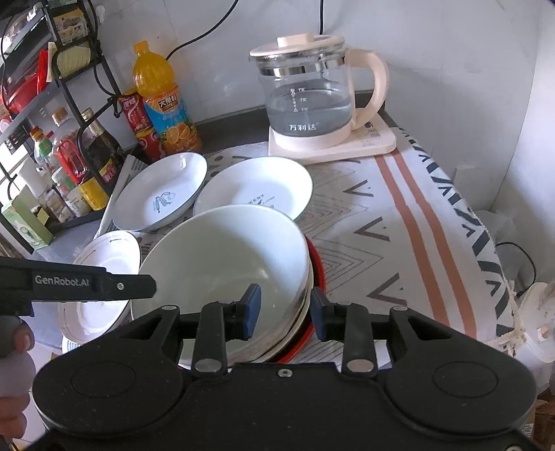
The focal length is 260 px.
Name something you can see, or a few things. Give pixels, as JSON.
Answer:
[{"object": "glass kettle", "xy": [308, 100]}]

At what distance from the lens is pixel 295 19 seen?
15.57 inches

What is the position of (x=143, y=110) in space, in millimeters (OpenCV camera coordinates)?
(-316, -265, 470)

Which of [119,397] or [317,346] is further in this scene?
[317,346]

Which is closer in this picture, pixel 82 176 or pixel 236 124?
pixel 82 176

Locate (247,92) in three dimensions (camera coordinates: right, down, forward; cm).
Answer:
(-8.4, -31.0, 52.2)

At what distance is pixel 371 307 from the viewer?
26.1cm

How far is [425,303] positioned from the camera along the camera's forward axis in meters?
0.247

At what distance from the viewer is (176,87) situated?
1.444ft

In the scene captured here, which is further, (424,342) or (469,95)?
(469,95)

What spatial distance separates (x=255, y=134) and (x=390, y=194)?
1.046ft

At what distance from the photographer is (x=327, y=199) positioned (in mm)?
373

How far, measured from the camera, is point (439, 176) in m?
0.362

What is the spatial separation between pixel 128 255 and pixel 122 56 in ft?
1.480

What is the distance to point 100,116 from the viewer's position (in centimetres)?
47.7

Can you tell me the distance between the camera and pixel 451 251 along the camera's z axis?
0.903 ft

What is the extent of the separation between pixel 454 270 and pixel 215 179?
1.240 feet

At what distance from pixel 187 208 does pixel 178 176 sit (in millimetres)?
139
